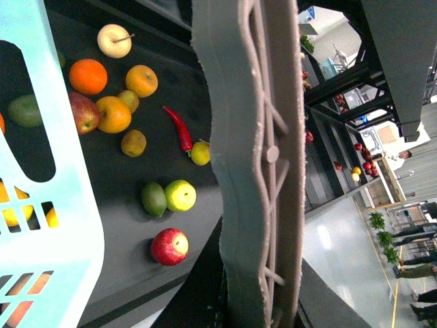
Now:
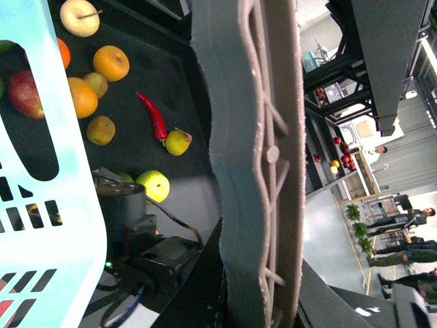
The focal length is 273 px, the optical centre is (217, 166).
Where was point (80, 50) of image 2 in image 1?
[116, 71]
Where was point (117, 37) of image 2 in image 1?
[147, 57]
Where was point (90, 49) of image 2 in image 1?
[124, 69]
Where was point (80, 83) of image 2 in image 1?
[116, 101]
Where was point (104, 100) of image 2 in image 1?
[136, 115]
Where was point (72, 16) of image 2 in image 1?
[108, 40]
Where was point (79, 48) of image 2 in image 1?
[114, 68]
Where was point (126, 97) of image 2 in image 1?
[155, 111]
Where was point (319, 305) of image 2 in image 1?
on the gripper
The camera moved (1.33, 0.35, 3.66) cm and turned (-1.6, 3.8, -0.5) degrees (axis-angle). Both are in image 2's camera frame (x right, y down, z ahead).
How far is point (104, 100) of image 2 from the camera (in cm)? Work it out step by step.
Match in image 1: (136, 115)
Lens distortion: small
Corrected for the turn = (136, 115) rotated by (1.6, -3.8, 0.5) degrees = (116, 105)
Shift in x = 116 - 104 = 12 px
Pixels from centre = 116 - 217 = -101 px
Depth = (focal length * move right - pixels from centre * move ahead) / shift = (273 * 1.33 - (-101) * 3.66) / 12 = (363.09 - (-369.66)) / 12 = 732.75 / 12 = 61.1 cm
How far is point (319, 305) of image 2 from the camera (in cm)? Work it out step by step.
Match in image 1: it moves with the camera, so can't triangulate
Depth: about 6.3 cm
